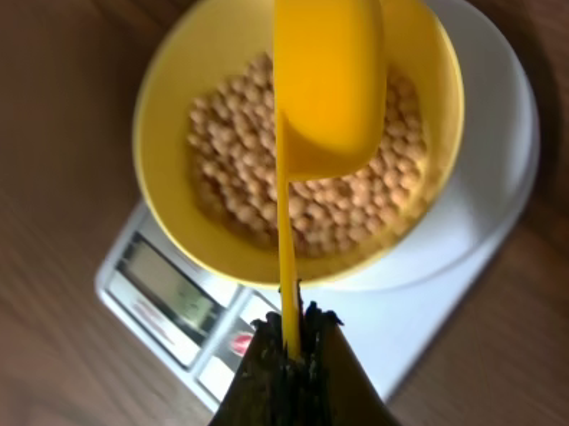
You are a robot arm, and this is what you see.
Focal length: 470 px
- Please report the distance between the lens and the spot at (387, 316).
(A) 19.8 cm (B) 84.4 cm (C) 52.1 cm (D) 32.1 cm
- A
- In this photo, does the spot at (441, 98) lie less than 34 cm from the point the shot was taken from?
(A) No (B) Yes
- B
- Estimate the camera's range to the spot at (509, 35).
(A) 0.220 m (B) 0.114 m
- A
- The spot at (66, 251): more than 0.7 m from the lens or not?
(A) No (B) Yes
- A
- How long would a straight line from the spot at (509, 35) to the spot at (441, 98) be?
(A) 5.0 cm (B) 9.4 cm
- B
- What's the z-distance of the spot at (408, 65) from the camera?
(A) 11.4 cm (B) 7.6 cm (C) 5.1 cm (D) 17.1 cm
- D
